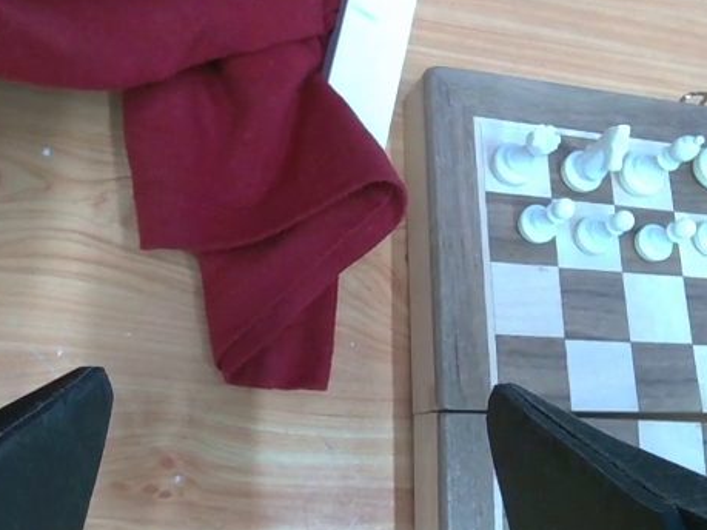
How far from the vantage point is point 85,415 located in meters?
0.129

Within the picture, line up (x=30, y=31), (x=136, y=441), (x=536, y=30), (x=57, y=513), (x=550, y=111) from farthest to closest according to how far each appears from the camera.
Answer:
(x=536, y=30), (x=550, y=111), (x=136, y=441), (x=30, y=31), (x=57, y=513)

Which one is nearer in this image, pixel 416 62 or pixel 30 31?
pixel 30 31

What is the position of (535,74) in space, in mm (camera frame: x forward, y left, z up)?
(334, -87, 91)

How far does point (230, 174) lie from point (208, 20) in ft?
0.179

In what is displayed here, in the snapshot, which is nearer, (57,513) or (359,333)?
(57,513)

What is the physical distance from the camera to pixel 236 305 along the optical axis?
239mm

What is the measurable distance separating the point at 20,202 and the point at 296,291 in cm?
11.0

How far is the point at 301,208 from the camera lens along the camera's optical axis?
230 millimetres

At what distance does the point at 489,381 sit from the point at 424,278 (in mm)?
47

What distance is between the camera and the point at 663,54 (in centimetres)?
36.3

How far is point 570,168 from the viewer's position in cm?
28.6

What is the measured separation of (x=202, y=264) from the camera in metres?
0.247

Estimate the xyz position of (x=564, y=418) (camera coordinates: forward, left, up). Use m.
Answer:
(0.118, -0.037, -0.027)

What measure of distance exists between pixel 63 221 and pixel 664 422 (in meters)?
0.250

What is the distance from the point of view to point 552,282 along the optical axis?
27.5cm

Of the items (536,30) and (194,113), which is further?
(536,30)

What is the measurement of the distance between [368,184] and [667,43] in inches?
8.68

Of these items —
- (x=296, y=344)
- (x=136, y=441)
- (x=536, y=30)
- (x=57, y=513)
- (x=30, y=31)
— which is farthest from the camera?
(x=536, y=30)

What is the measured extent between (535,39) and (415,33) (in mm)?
64

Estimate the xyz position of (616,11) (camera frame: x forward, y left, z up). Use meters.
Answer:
(0.361, -0.134, 0.129)

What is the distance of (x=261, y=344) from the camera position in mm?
242

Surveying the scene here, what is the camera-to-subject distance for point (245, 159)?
0.817 ft
